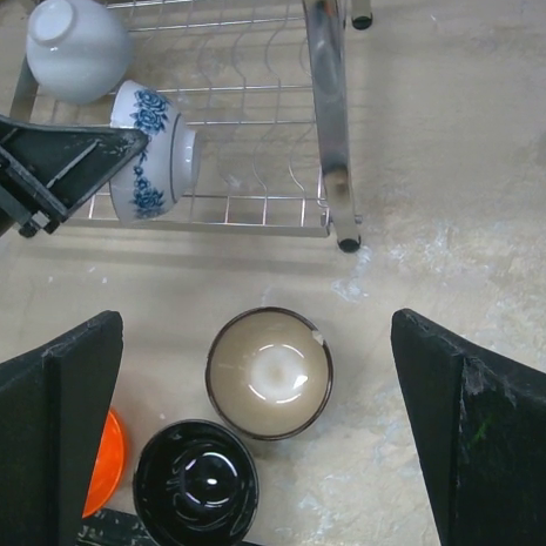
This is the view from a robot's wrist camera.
Question: In the photo, does the blue-and-white patterned bowl at pixel 159,176 lie right or left of the tan bowl at pixel 268,376?
Answer: Left

Question: As the image shows it, is the orange bowl at pixel 112,455 left or right of the black bowl at pixel 195,478?
Answer: Left

Question: Considering only the image's vertical axis, to reach the black bowl at pixel 195,478, which way does the tan bowl at pixel 268,376 need to move?
Answer: Down

Question: To get the tan bowl at pixel 268,376 onto the blue-and-white patterned bowl at pixel 159,176, is the required image direction down or up?
Answer: Up

Question: To place the blue-and-white patterned bowl at pixel 159,176 at the orange bowl at pixel 112,455, would a person move it down or up in the picture?
Answer: Down

Question: Would the robot find the tan bowl at pixel 268,376 too wide for its fingers, which open to 7 cm? (Y/N)
Answer: Y

